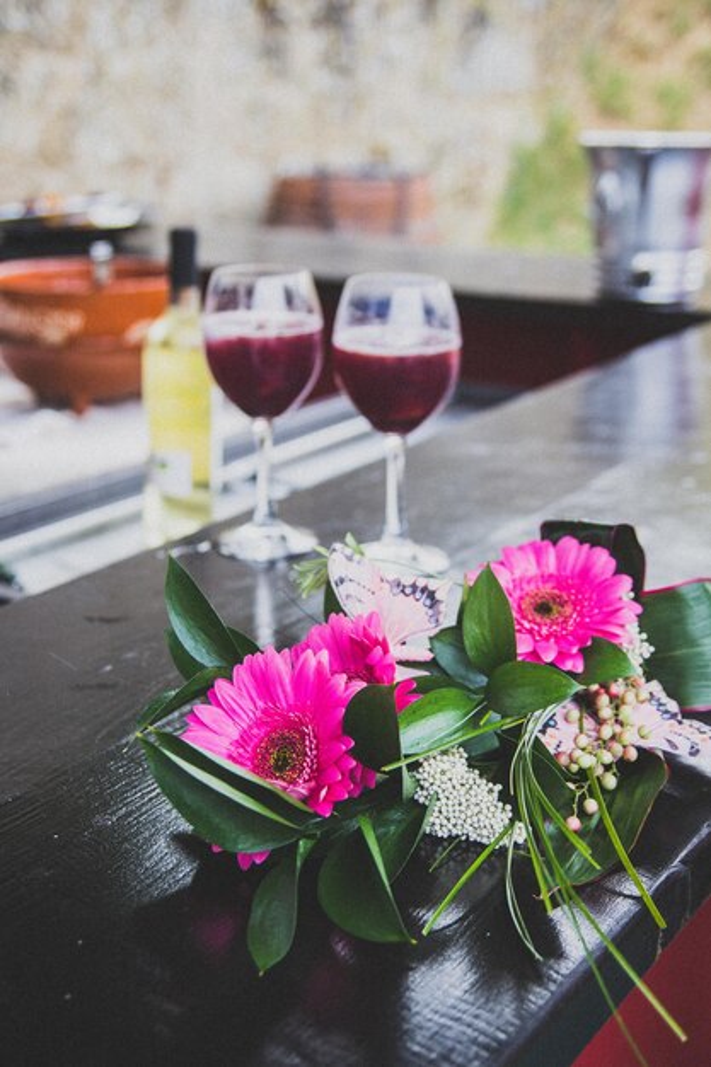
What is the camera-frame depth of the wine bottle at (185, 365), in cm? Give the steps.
Edge pixels: (177, 228), (181, 535)
Real size across the line of sight ≈ 28.9 cm
Size in the image = √((181 − 177)² + (535 − 228)²) = 307 px
Focal length ≈ 1230 px
Depth = focal length × real size ÷ size in the image = 1230 × 28.9 ÷ 307 = 115.8 cm
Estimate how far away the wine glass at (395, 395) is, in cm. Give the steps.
Edge pixels: (395, 272), (395, 566)
Real size across the line of sight ≈ 21.6 cm
Size in the image = 566 − 272 = 294 px
Depth = focal length × real size ÷ size in the image = 1230 × 21.6 ÷ 294 = 90.4 cm
